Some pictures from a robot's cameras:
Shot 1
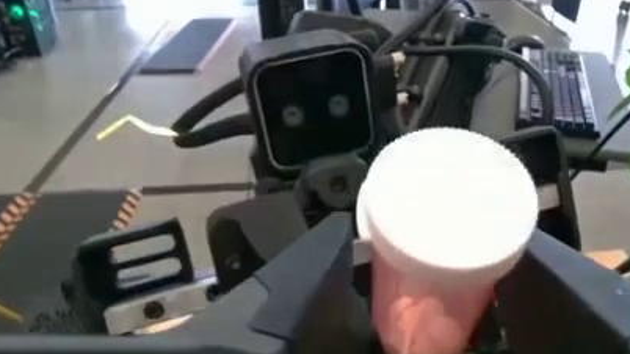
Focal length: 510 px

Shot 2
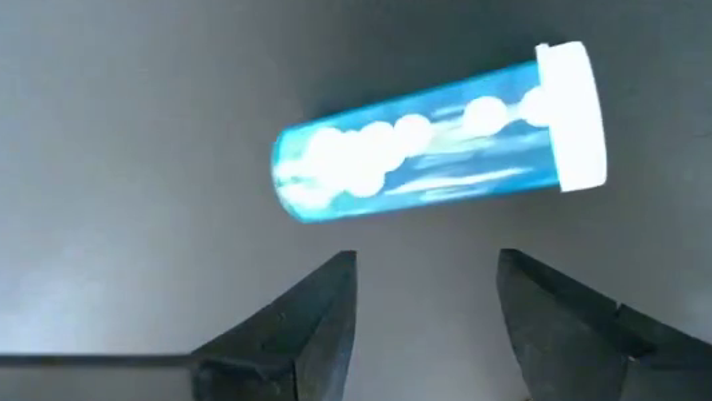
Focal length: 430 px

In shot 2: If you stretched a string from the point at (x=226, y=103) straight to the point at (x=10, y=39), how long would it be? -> 5.1 centimetres
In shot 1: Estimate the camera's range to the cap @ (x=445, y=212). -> 7.9 centimetres
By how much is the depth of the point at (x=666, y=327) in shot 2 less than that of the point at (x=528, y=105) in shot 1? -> 93.6 centimetres
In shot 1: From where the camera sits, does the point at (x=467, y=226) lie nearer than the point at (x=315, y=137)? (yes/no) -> yes
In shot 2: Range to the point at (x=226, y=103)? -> 10.8 centimetres
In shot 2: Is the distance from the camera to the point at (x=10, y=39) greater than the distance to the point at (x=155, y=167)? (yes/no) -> no
